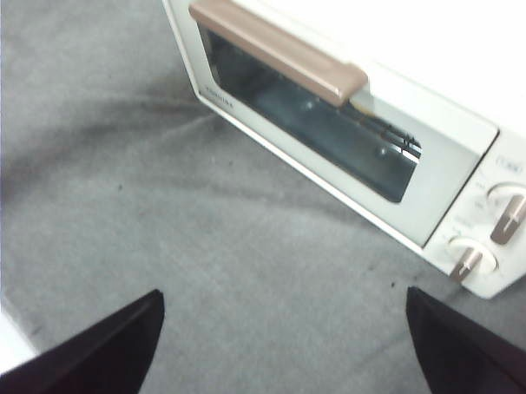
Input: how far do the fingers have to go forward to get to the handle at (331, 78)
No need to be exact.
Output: Still 6 inches.
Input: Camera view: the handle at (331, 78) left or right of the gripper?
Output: Right.
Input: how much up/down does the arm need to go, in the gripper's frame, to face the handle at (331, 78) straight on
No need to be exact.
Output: Moving 2 inches up aligns it.
